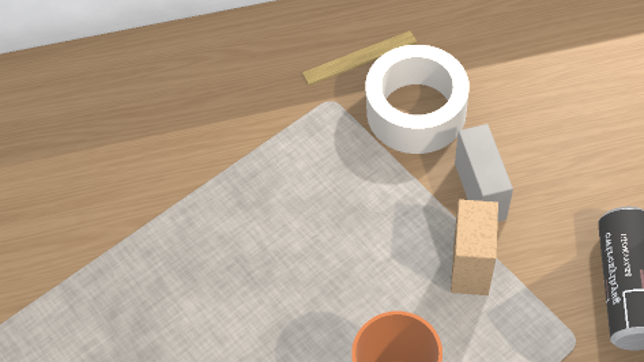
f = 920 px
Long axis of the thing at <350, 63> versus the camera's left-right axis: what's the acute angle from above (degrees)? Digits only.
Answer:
24
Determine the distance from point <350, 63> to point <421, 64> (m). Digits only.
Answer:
0.090
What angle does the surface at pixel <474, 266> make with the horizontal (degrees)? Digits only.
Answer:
90
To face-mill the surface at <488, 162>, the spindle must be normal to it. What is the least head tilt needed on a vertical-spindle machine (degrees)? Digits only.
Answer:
0
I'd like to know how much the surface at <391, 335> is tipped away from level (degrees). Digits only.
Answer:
83
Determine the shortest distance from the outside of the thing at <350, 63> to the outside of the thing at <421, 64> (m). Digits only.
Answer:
0.030
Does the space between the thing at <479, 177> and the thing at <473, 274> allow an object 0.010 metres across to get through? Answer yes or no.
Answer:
Yes.
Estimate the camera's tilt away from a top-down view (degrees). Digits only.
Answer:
31
